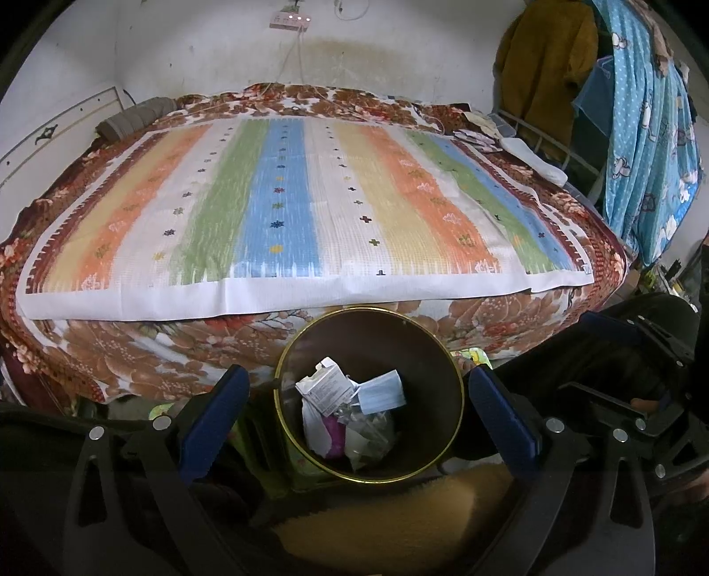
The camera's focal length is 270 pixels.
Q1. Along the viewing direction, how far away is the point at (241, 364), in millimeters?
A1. 440 millimeters

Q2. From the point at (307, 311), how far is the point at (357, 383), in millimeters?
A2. 191 millimeters

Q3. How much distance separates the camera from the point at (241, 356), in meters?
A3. 0.416 meters

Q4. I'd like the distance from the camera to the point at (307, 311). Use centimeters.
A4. 36.9 centimeters

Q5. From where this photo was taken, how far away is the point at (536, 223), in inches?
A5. 23.0 inches

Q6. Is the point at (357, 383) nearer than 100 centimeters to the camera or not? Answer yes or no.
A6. Yes

